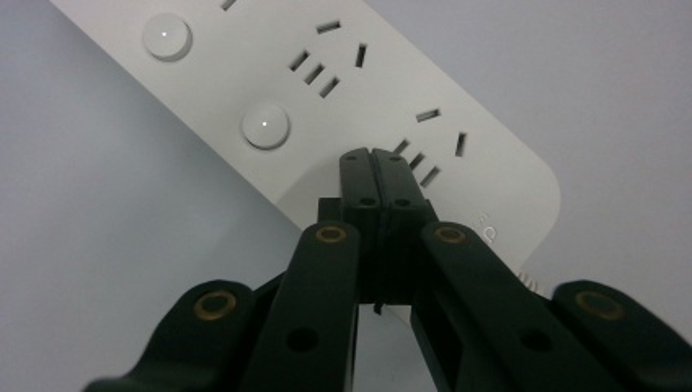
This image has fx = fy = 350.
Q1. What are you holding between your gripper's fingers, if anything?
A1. Nothing; the fingers are closed together

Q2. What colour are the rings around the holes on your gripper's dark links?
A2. Brass or gold

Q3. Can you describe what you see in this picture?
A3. A white power strip with round buttons and socket slots lies diagonally on a plain pale surface, with my dark gripper fingers in front of it.

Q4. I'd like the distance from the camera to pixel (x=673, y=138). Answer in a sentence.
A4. Seen from the camera, pixel (x=673, y=138) lies at a depth of 5.6 inches.

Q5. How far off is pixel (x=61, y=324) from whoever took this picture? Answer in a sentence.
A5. Along the camera's viewing axis, pixel (x=61, y=324) is 5.3 inches out.

